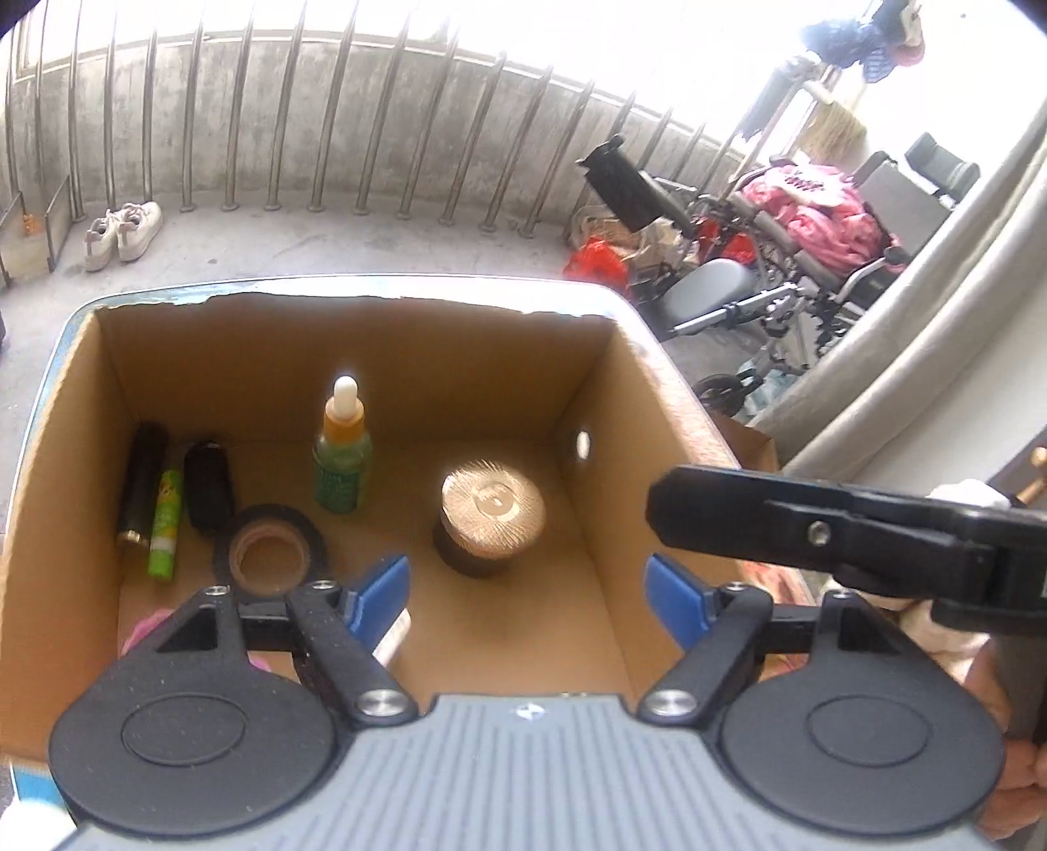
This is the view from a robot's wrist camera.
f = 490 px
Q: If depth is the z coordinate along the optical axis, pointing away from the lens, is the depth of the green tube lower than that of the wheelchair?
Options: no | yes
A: yes
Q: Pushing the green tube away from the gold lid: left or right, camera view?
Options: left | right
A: left
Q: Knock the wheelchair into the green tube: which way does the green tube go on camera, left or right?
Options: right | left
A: left
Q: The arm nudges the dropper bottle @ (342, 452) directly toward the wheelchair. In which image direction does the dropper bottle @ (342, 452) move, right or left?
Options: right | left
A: right
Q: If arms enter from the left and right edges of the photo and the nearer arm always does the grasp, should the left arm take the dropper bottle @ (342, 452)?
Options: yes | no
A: yes
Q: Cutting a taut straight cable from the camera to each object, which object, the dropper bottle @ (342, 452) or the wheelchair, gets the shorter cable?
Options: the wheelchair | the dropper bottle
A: the dropper bottle
